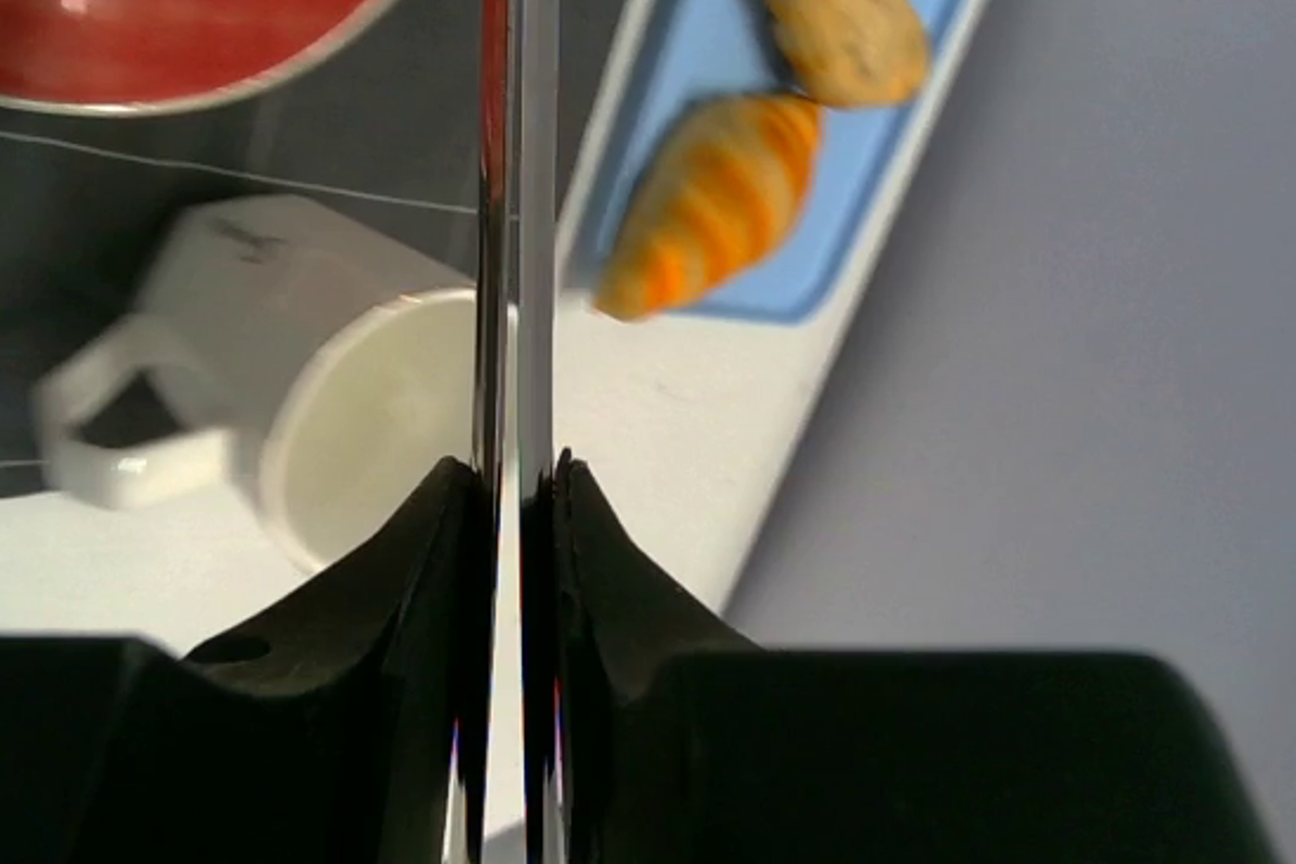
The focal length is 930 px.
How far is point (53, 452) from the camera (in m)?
0.207
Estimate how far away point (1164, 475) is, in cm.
50.8
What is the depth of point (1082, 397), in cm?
54.3
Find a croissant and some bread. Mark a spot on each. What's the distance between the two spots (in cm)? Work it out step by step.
Croissant: pixel (723, 192), depth ≈ 39.3 cm
Bread: pixel (848, 31), depth ≈ 40.6 cm
Difference across the image ≈ 9.4 cm
Depth difference = 40.6 - 39.3 = 1.3 cm
Distance = √(difference across the image² + depth difference²) = √(9.4² + 1.3²) = 9.5 cm
